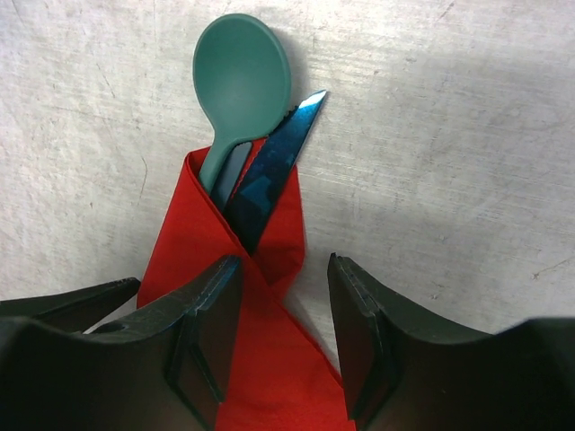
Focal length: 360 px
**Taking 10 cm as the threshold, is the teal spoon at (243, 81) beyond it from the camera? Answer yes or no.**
yes

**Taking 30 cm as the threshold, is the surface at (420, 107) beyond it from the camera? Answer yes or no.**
no

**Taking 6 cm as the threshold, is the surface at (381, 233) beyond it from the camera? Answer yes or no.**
yes

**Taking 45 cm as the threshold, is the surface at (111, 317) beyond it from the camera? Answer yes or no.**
no

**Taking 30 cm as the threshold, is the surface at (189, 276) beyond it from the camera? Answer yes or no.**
no

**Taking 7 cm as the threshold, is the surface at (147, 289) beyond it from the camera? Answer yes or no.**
yes

